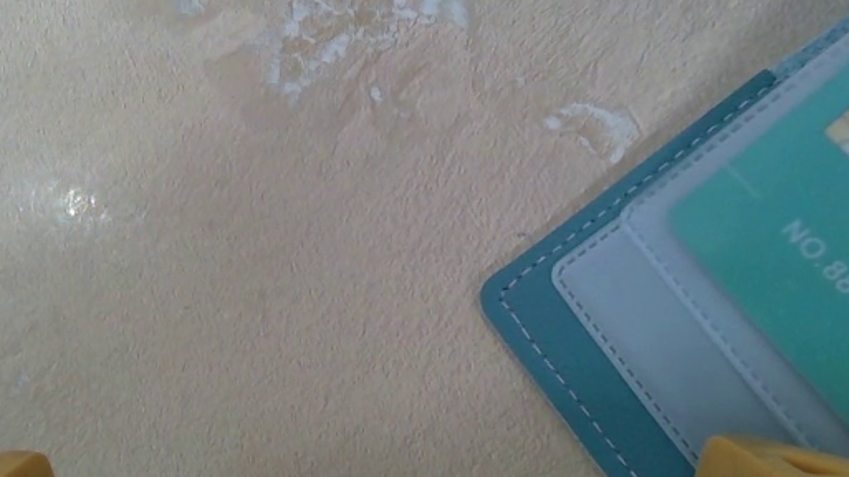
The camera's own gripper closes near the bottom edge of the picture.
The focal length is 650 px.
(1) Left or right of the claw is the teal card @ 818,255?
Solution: right
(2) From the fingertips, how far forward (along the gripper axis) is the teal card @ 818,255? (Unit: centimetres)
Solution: 0.9 centimetres
